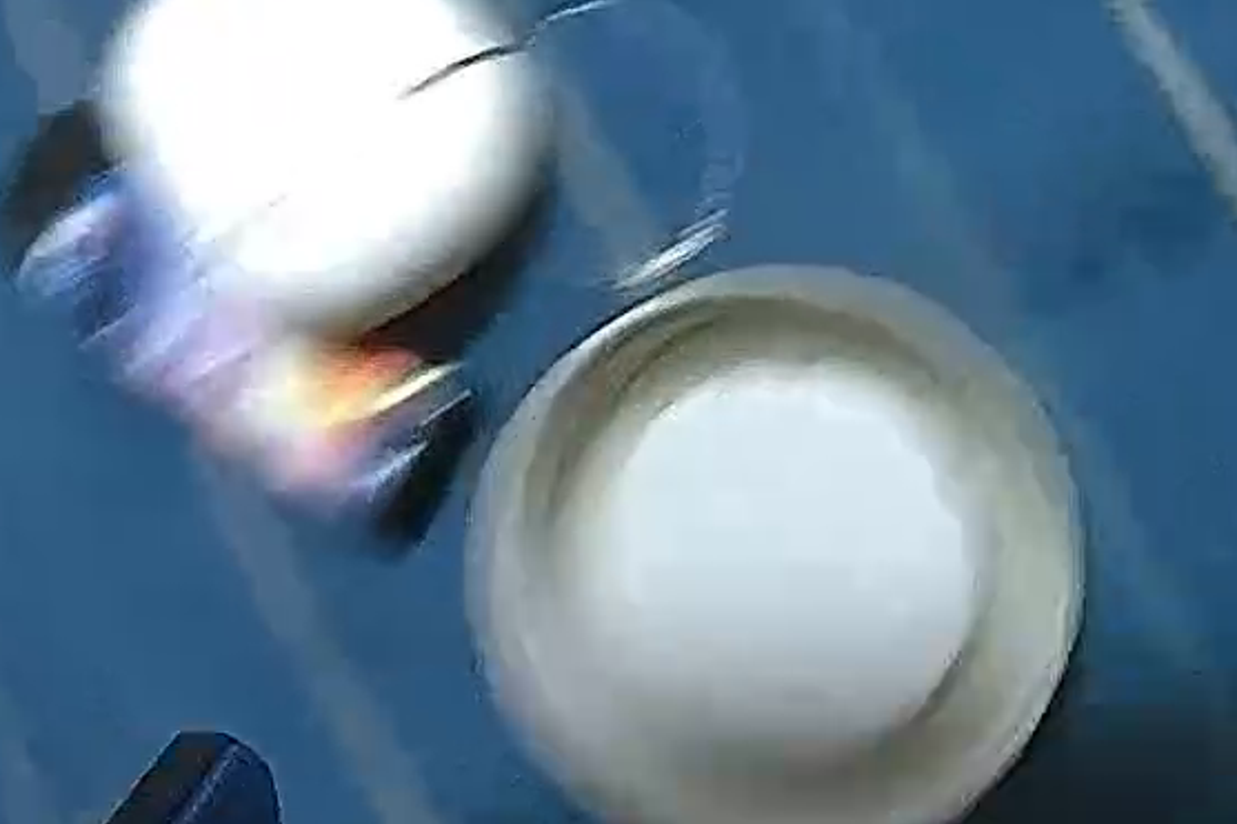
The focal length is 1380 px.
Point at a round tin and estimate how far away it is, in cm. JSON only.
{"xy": [778, 556], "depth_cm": 15.6}
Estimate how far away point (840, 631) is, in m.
0.154
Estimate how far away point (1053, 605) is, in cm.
14.8
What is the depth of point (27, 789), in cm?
18.9
